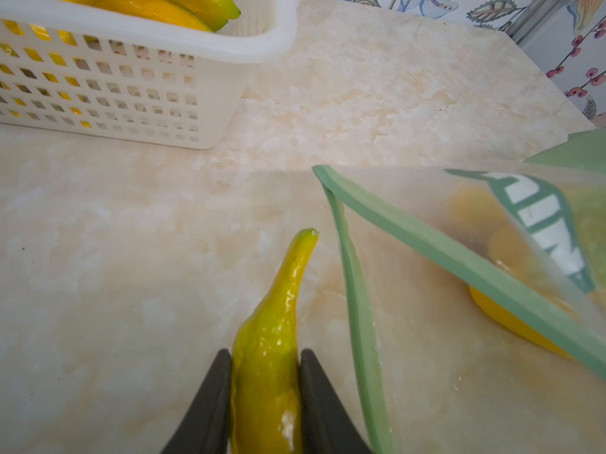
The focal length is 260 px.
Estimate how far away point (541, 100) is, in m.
0.397
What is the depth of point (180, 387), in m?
0.139
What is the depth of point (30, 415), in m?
0.122
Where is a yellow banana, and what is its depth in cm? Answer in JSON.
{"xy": [266, 391], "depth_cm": 7.6}
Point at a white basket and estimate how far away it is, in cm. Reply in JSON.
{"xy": [145, 81], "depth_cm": 13.8}
